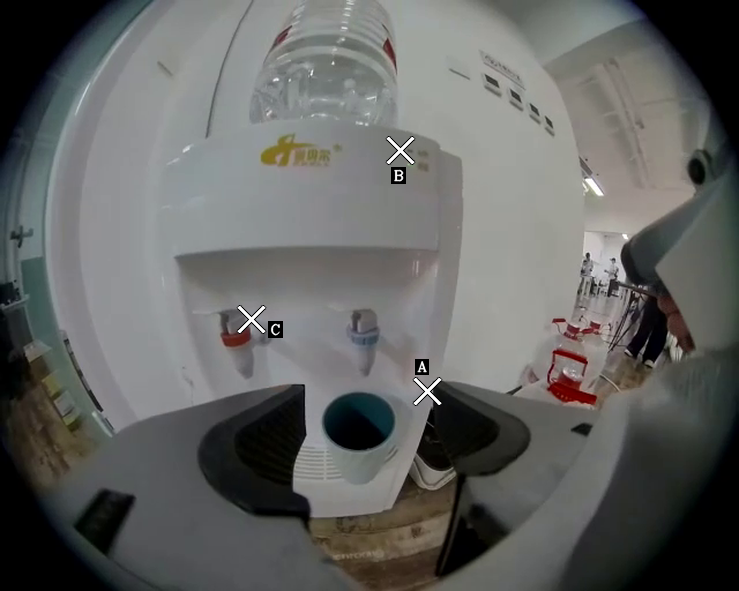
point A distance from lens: 7.7 inches.
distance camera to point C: 6.5 inches.
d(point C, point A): 8.8 inches.
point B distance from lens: 4.6 inches.
